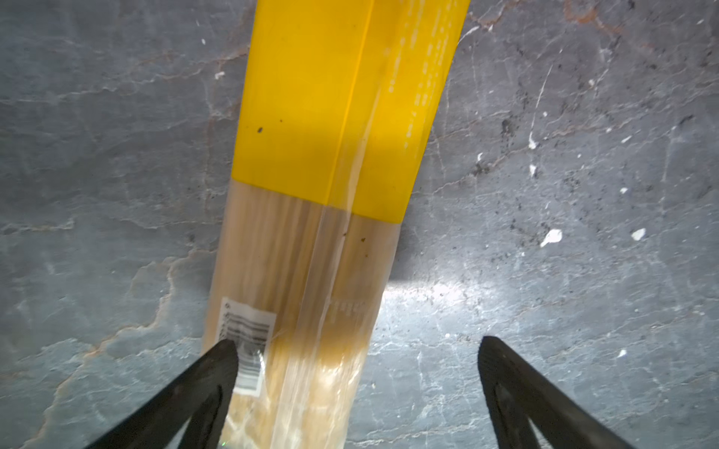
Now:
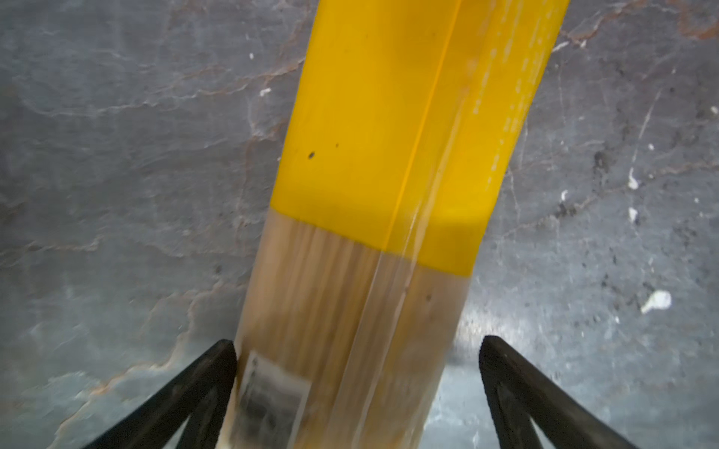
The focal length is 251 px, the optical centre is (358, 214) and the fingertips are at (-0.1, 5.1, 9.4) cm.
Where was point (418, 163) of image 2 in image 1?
[347, 134]
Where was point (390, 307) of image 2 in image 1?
[333, 249]
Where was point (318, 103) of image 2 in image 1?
[262, 86]
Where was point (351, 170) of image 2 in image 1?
[294, 141]
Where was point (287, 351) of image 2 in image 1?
[254, 293]
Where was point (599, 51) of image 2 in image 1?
[503, 34]
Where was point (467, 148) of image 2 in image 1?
[386, 121]
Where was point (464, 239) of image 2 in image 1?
[388, 192]
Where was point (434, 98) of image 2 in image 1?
[357, 80]
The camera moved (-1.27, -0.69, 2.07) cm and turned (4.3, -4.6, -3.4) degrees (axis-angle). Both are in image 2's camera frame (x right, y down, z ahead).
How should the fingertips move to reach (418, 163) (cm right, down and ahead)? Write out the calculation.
Match in image 1: (347, 134)
Lens distortion: small
Without the rotation = (347, 134) rotated by (-4.3, 4.6, 3.4) degrees = (371, 154)
Disparity in x = 371 - 418 = -47 px
Pixels from centre = 371 - 358 = 13 px
Depth = (focal length * move right - pixels from centre * move ahead) / disparity = (251 * (-1.27) - 13 * 2.07) / (-47) = (-318.77 - 26.91) / (-47) = -345.68 / (-47) = 7.4 cm
Right of the camera = (x - centre x) * depth / focal length = (418 - 358) * 7.4 / 251 = 1.8 cm
Down from the camera = (y - centre y) * depth / focal length = (163 - 214) * 7.4 / 251 = -1.5 cm
Offset = (right, down, depth) - fingertips = (1.8, -1.5, 7.4) - (-0.1, 5.1, 9.4) = (1.9, -6.6, -2.0) cm
Would closing now pinch that exact spot? no
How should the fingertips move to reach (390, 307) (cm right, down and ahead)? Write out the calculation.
Match in image 1: (333, 249)
Lens distortion: small
Without the rotation = (333, 249) rotated by (-4.3, 4.6, 3.4) degrees = (350, 267)
Disparity in x = 350 - 390 = -40 px
Pixels from centre = 350 - 358 = -8 px
Depth = (focal length * move right - pixels from centre * move ahead) / disparity = (251 * (-1.27) - (-8) * 2.07) / (-40) = (-318.77 - (-16.56)) / (-40) = -302.21 / (-40) = 7.6 cm
Right of the camera ~ 1.0 cm
Down from the camera ~ 2.6 cm
Offset = (right, down, depth) - fingertips = (1.0, 2.6, 7.6) - (-0.1, 5.1, 9.4) = (1.1, -2.5, -1.8) cm
Would closing now pinch that exact spot? no
